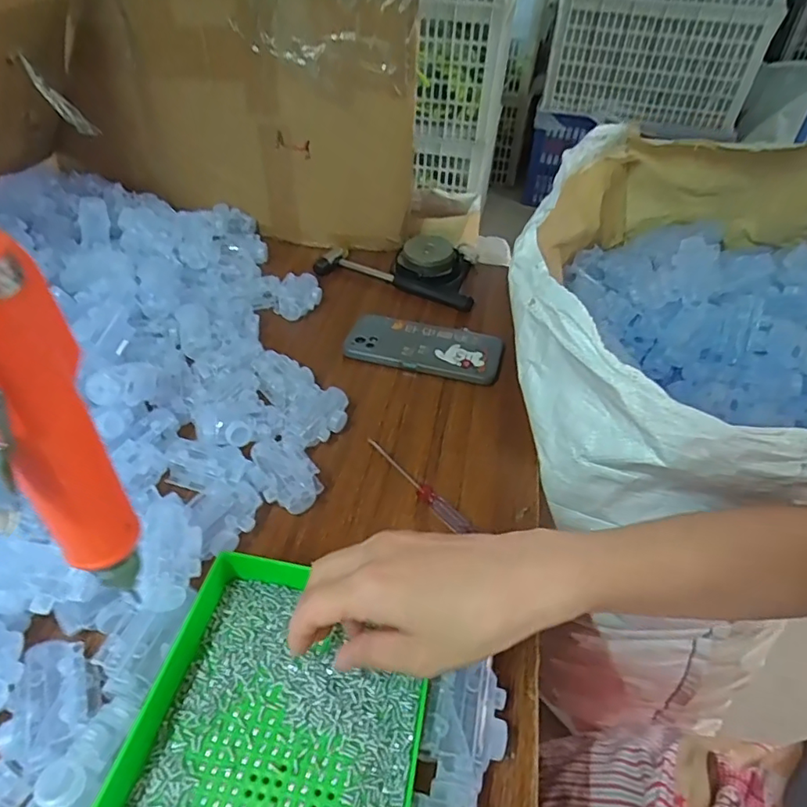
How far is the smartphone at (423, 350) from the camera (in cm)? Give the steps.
Edges: (348, 333), (501, 363)
Physical span parallel to the image plane: about 16.9 cm
Span in the image = sqrt((501 - 348)^2 + (363 - 333)^2) = 156 px
Focal length: about 550 px
Depth = focal length * physical span / span in the image = 550 * 16.9 / 156 = 59.6 cm
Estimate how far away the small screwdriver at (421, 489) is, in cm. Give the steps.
Edges: (370, 438), (466, 533)
Physical span parallel to the image plane: about 11.2 cm
Span in the image = sqrt((466 - 370)^2 + (533 - 438)^2) = 135 px
Depth = focal length * physical span / span in the image = 550 * 11.2 / 135 = 45.6 cm
